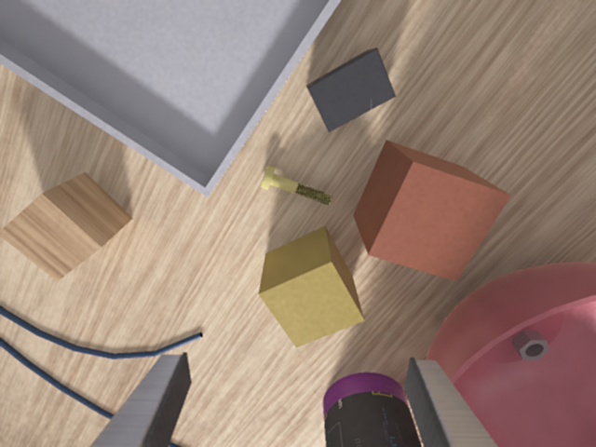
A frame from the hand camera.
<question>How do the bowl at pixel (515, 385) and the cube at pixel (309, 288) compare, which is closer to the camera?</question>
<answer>cube</answer>
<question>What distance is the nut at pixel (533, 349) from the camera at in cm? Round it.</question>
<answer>21</answer>
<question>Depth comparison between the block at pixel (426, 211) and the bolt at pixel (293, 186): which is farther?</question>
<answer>bolt</answer>
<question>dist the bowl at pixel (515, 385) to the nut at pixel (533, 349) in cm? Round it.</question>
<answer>3</answer>
